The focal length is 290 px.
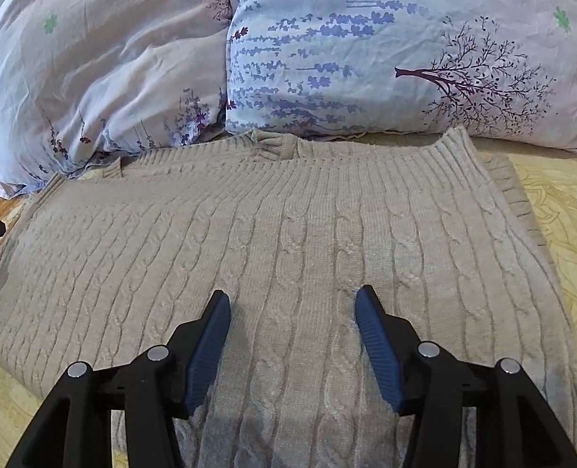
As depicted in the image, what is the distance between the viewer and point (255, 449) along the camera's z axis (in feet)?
0.261

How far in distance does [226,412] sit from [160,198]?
157 mm

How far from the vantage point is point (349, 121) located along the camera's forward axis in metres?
0.208

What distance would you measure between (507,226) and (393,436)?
0.113 metres

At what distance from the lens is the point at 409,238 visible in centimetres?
13.0

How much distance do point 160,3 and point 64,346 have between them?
29.5 cm

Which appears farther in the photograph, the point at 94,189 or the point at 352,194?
the point at 94,189

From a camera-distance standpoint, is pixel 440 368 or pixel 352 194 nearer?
pixel 440 368

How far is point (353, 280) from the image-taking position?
0.120 meters

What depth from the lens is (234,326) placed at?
114 millimetres

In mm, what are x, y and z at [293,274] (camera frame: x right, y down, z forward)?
(2, 18, 128)

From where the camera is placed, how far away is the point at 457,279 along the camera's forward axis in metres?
0.108

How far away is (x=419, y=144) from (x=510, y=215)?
110 millimetres

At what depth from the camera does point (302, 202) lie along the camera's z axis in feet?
0.536

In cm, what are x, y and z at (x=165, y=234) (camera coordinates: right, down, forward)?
(-7.3, 0.0, 16.2)

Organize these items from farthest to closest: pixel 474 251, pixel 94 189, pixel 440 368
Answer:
pixel 94 189, pixel 474 251, pixel 440 368

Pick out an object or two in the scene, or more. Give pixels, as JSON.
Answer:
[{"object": "beige cable-knit sweater", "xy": [275, 257]}]

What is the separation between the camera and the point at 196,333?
87 millimetres
